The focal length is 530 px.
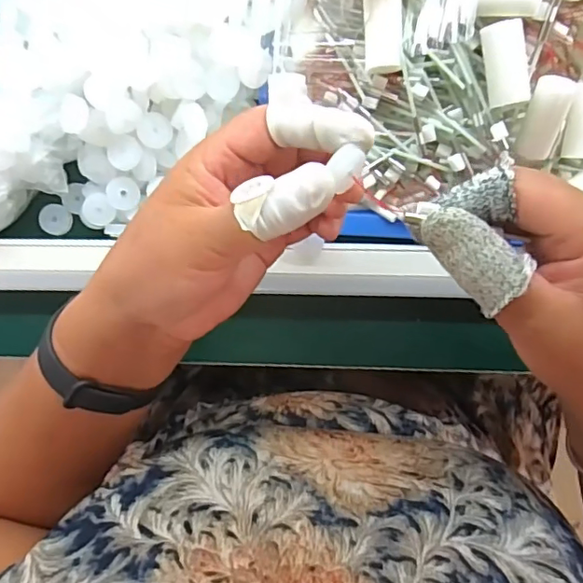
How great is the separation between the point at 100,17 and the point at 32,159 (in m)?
0.094

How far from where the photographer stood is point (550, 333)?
0.731 feet

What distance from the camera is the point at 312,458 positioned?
0.946 ft

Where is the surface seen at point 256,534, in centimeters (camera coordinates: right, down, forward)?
(-1.6, 11.3, 24.5)

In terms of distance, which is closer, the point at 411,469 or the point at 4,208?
the point at 411,469

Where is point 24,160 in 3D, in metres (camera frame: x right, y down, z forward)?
(-0.163, -0.080, 0.327)

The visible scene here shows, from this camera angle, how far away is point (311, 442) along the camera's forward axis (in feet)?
0.988

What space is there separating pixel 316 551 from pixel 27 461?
0.609 feet

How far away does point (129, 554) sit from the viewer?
235 millimetres

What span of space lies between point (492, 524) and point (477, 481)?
26 mm

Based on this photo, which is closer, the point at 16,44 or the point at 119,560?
the point at 119,560

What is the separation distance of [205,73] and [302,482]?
235 mm

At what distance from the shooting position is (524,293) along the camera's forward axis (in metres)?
0.215

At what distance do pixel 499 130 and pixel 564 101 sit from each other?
0.111 ft

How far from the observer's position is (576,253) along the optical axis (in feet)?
0.716

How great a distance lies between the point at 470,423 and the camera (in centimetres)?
46.1

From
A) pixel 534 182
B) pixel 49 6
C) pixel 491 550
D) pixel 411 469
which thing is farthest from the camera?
pixel 49 6

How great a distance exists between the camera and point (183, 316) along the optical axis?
0.256 meters

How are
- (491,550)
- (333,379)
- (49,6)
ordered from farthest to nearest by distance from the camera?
(333,379), (49,6), (491,550)

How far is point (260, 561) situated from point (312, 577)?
0.077ft

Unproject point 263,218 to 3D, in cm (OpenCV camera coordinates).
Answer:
(-1.2, -3.0, 22.2)

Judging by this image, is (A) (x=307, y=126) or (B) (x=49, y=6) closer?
(A) (x=307, y=126)

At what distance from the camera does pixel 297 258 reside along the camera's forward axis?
342mm
